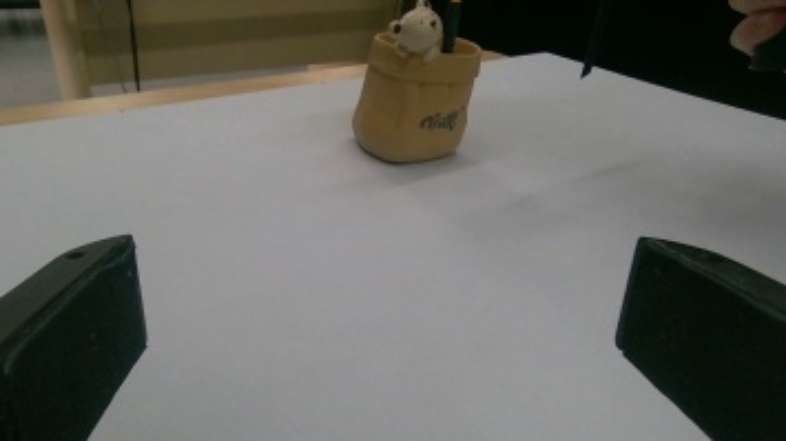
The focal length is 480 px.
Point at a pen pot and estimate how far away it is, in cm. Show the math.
Pixel: (410, 118)
Edge pixels: (363, 85), (466, 110)
Size in the image = √((466 − 363)² + (110 − 85)²) = 106 px
Real size ≈ 7.6 cm
Depth = focal length × real size ÷ size in the image = 480 × 7.6 ÷ 106 = 34.4 cm
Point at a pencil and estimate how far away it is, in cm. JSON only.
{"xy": [452, 25], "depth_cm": 30.0}
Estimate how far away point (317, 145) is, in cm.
36.5
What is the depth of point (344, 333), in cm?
20.8
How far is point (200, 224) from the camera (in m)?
0.265
